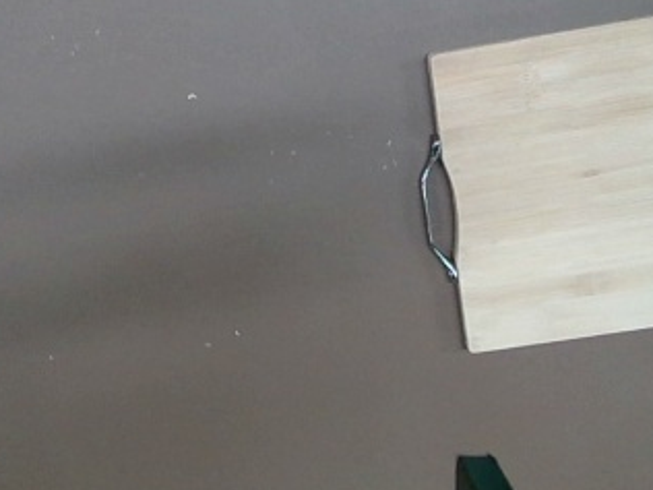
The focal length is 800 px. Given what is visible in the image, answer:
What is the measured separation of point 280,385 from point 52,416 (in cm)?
19.5

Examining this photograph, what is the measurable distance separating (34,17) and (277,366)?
33.5 centimetres

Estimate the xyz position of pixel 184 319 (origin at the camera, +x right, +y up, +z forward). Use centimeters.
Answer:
(-11.5, -6.0, 65.0)

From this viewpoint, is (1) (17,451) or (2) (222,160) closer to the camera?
(2) (222,160)

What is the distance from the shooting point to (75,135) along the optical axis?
60.4cm

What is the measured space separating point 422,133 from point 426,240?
3.33 inches

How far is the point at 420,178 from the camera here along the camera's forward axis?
615mm

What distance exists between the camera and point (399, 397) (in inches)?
26.44

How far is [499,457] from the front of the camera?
688mm

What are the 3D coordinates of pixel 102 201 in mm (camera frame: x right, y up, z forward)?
(-177, 34, 620)

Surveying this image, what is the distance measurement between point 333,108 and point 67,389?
1.059 ft

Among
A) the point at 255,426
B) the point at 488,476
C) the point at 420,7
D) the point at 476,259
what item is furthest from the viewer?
the point at 255,426

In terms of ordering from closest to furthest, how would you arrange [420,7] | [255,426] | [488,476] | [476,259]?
[488,476] < [420,7] < [476,259] < [255,426]

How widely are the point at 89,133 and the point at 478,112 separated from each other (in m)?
0.29

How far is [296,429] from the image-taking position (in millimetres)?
680

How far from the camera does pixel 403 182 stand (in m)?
0.62

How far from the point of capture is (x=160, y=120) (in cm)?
60.1

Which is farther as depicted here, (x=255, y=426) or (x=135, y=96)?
(x=255, y=426)

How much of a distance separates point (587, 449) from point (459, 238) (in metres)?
0.22

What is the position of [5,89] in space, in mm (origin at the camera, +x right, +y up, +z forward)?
(-247, 119, 592)

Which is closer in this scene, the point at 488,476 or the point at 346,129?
the point at 488,476

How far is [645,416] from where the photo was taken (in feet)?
2.22

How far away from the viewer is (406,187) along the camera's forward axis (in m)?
0.62
